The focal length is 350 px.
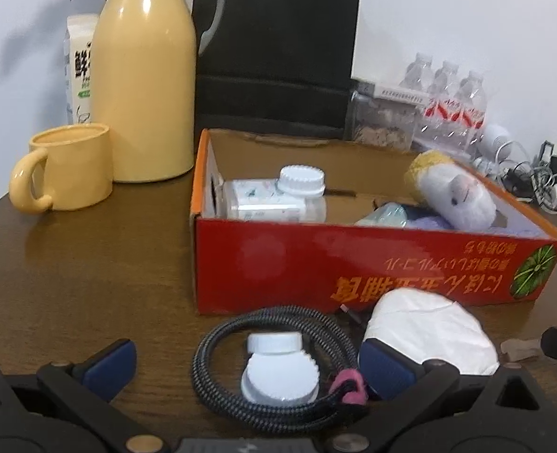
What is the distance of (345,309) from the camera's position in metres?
0.219

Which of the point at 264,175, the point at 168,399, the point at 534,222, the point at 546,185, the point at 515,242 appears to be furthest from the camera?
the point at 546,185

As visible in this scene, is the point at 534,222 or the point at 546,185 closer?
the point at 534,222

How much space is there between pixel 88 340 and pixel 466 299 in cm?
27.0

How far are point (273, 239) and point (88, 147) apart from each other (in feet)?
0.781

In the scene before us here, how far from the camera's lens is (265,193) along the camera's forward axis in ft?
0.953

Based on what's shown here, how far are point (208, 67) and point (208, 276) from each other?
400 millimetres

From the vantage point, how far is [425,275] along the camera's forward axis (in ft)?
0.730

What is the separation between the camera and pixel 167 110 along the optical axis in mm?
384

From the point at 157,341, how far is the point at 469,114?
666 mm

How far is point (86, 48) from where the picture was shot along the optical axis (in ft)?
1.277

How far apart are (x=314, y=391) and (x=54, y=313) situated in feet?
0.559

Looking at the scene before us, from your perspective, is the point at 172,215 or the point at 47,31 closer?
the point at 172,215

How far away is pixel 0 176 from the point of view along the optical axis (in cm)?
61.8

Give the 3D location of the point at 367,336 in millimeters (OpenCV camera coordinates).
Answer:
(49, 59, 181)

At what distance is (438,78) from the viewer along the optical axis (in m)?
0.591

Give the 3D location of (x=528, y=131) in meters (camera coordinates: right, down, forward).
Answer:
(0.590, -0.233, 0.654)

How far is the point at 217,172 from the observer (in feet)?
1.258

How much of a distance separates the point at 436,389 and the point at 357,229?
4.96 inches

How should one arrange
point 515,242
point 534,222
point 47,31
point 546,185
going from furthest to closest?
point 546,185
point 47,31
point 534,222
point 515,242

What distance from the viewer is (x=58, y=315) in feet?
0.627

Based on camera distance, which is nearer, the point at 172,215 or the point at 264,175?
the point at 172,215

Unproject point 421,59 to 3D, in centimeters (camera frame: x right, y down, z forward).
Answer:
(26.7, -31.1, 56.1)
